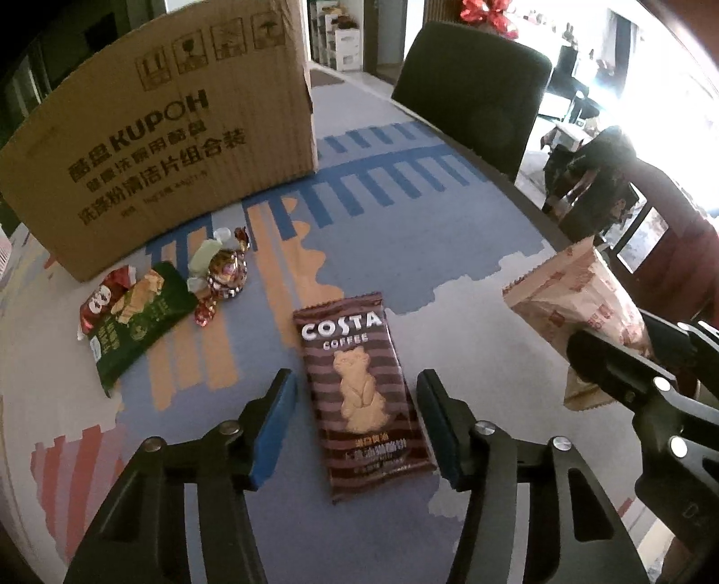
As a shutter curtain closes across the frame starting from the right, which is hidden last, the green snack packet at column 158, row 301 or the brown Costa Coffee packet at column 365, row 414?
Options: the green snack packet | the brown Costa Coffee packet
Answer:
the green snack packet
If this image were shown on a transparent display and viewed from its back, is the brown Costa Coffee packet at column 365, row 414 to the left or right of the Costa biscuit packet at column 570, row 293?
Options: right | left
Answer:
right
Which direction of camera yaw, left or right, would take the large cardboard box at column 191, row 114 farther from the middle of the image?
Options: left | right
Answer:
right
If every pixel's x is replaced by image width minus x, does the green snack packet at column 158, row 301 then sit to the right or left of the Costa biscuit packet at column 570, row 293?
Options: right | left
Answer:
right
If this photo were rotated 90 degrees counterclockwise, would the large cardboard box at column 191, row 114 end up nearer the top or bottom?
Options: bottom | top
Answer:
bottom
